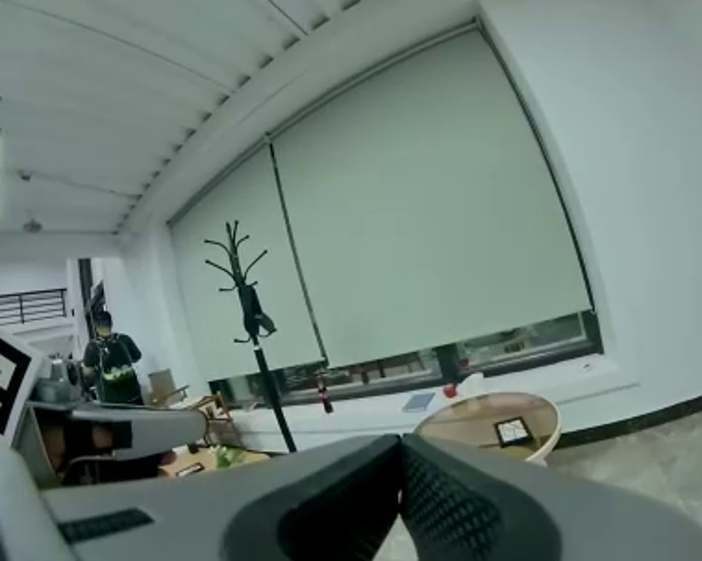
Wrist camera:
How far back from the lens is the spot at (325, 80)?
1.83 meters
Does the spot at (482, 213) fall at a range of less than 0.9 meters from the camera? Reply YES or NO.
NO
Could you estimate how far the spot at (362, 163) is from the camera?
1.80 meters
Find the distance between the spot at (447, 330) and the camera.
1.54 meters
